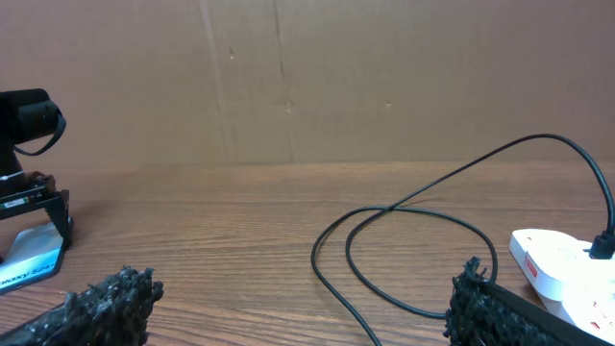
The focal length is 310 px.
Prompt: which is nearer, the brown board wall at (307, 78) or the socket at (552, 264)
Reply in plain English.
Response: That's the socket.

Prompt: The spot at (402, 178) further away than the spot at (38, 37)?
Response: no

Prompt: Distance of the spot at (179, 43) from the lens (metres)? Reply in plain English.
Response: I'd estimate 0.613 metres.

Prompt: please estimate depth for the spot at (258, 285)
In metres, please. Reply in plain English.
Response: The spot at (258, 285) sits about 0.355 metres away.

